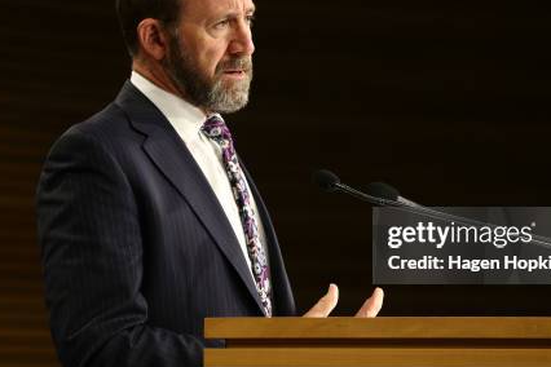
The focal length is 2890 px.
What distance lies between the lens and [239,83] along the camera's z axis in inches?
217

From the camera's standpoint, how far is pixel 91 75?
35.5 ft

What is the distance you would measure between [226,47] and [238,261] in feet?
1.89

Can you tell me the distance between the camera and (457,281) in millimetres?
10850

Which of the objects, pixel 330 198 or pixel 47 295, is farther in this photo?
pixel 330 198

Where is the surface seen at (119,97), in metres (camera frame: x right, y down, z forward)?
(-0.29, -0.16, 5.47)

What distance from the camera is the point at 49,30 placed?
35.4 feet

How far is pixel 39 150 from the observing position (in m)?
10.7

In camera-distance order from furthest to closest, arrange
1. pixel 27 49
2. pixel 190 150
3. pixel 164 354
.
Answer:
pixel 27 49 > pixel 190 150 > pixel 164 354

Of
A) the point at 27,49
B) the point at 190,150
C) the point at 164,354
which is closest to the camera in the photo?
the point at 164,354

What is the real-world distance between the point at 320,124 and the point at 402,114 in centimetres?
33

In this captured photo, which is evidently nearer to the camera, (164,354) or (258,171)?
(164,354)

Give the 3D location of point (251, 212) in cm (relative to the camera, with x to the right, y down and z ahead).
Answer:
(-5, 5, 547)

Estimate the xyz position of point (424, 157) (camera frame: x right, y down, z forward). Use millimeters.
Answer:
(568, -101, 10995)

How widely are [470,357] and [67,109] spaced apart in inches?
276

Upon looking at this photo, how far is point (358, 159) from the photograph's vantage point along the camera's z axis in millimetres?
10935

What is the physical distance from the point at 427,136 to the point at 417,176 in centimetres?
17

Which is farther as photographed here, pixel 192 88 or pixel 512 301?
pixel 512 301

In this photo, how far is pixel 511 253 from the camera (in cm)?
1085

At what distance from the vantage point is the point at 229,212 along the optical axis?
5392mm

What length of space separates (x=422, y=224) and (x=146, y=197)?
18.9 ft

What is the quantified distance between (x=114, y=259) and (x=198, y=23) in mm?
866

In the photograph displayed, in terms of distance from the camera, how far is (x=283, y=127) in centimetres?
1099
